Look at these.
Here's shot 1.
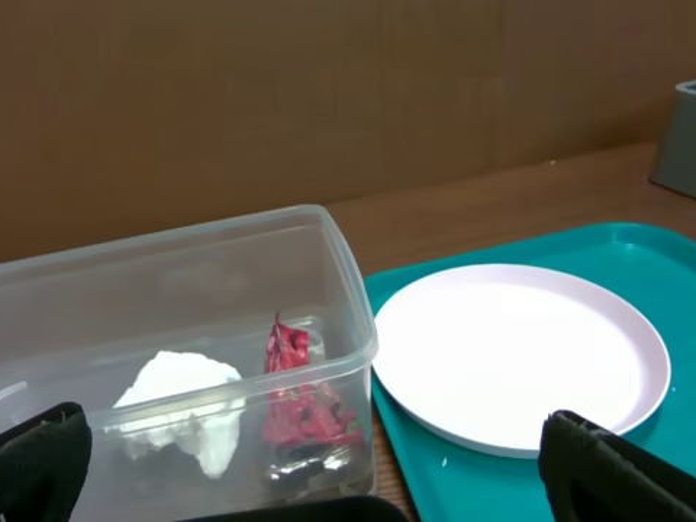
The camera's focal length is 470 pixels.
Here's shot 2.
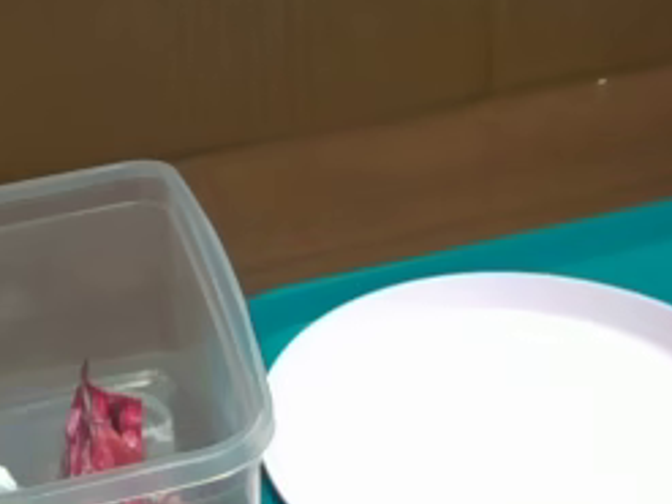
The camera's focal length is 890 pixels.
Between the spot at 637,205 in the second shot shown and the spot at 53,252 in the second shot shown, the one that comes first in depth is the spot at 53,252 in the second shot shown.
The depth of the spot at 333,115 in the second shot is 638 mm.
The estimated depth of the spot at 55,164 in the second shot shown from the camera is 589 mm.
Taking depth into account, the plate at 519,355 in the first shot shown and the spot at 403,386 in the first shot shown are 87 mm apart.
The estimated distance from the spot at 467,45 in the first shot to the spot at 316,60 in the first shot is 181 mm.
